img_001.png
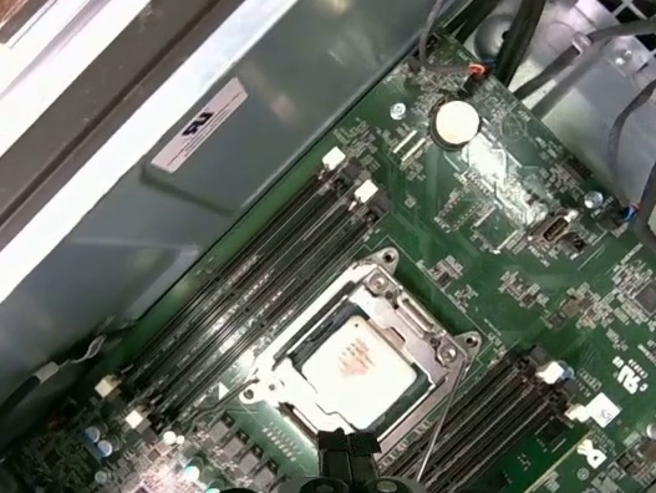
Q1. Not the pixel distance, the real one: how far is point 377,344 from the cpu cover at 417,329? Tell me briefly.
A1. Straight line: 0.020m.

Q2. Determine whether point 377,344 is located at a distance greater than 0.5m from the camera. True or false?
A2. false

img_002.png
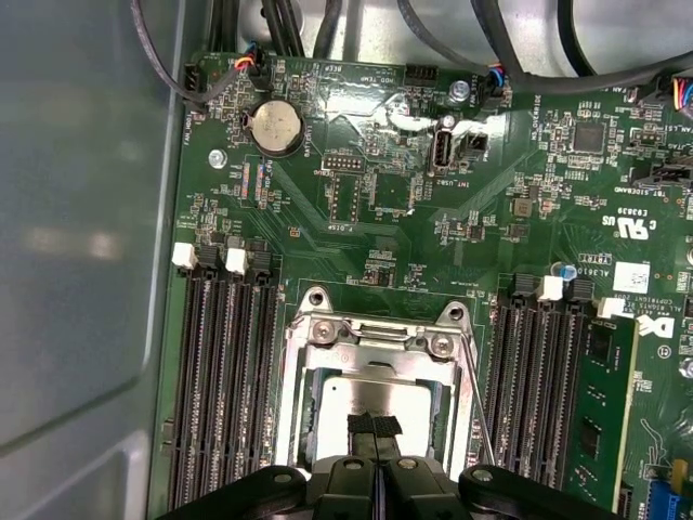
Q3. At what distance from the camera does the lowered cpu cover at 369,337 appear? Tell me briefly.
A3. Somewhere near 0.167m.

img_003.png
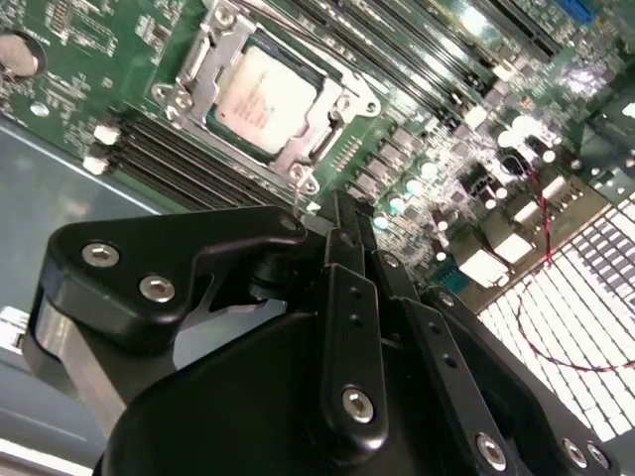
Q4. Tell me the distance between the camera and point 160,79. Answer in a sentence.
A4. It's roughly 0.200m from the lens.

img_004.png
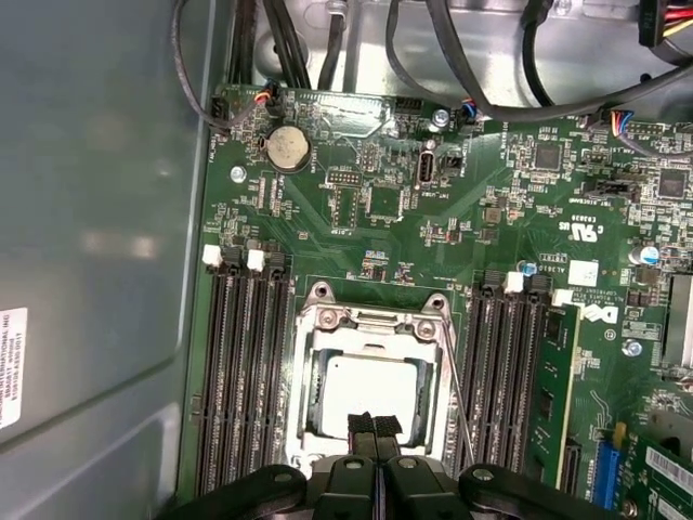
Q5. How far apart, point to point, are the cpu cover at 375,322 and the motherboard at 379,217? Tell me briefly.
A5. About 0.050m.

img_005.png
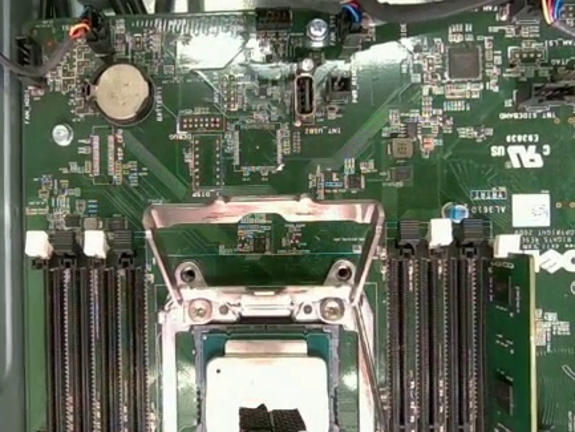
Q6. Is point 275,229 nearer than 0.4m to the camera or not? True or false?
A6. true

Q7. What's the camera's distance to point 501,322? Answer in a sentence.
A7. It's roughly 0.177m from the lens.

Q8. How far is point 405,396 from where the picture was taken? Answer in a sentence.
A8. The depth is 0.189m.

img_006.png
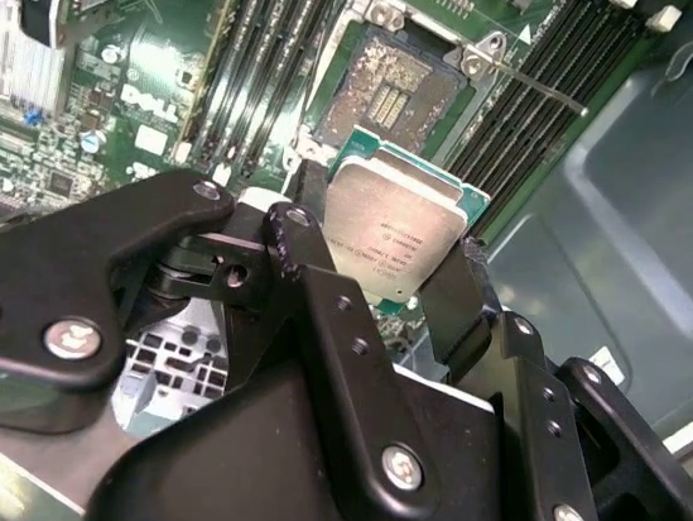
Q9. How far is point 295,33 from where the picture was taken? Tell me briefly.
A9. Close to 0.213m.

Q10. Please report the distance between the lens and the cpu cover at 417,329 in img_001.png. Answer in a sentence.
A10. The depth is 0.228m.

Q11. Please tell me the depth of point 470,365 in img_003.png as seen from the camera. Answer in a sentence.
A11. Point 470,365 in img_003.png sits about 0.102m away.

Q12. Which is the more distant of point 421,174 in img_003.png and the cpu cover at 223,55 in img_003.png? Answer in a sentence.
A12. Point 421,174 in img_003.png sits farther back.

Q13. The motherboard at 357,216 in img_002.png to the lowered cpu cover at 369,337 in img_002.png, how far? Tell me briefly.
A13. Approximately 0.048m.

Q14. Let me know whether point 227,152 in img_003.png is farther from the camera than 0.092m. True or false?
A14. true

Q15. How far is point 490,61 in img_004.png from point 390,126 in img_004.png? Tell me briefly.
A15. ~0.064m

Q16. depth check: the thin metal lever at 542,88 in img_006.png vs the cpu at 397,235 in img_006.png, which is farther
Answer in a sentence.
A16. I'd go with the thin metal lever.

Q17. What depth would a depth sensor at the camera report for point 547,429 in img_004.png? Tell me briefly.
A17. Looks like 0.183m.

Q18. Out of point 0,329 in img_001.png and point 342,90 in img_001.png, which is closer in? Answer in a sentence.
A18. Point 0,329 in img_001.png is closer.

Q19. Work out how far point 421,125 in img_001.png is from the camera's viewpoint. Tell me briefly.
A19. Around 0.237m.

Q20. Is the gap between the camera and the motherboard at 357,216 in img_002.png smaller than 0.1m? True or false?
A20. false

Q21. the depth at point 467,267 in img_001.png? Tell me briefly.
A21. 0.235m.

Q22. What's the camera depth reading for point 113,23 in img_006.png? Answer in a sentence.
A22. The depth is 0.211m.

